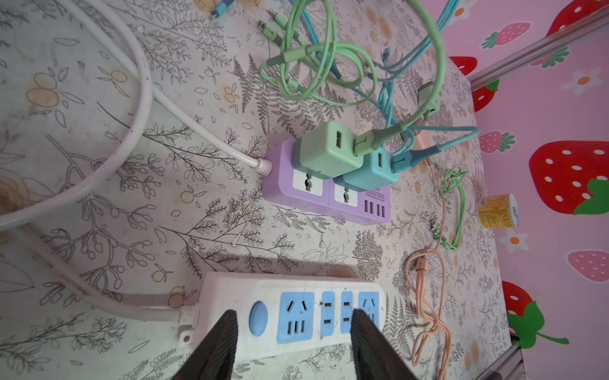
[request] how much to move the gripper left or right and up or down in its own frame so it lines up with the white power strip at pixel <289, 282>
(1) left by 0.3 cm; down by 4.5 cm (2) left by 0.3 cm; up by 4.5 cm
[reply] (1) left by 0.3 cm; down by 4.5 cm
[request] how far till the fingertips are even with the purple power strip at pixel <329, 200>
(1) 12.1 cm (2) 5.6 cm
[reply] (1) 12.1 cm
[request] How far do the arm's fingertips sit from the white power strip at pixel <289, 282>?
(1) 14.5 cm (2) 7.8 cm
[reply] (2) 7.8 cm
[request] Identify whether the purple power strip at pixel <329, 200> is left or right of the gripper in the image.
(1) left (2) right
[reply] (2) right
